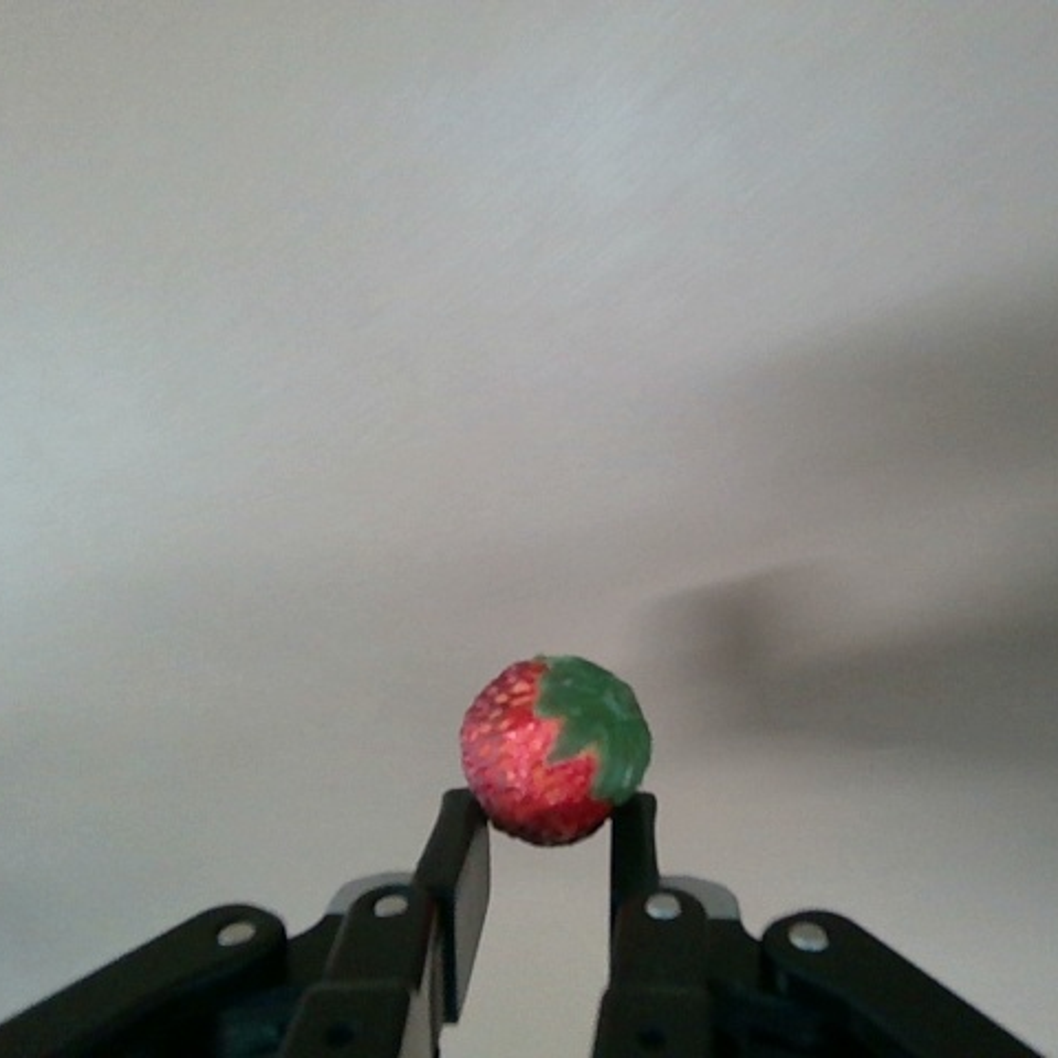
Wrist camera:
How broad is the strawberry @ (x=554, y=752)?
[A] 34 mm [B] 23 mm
A
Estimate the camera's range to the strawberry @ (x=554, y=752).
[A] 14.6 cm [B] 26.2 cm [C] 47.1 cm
A
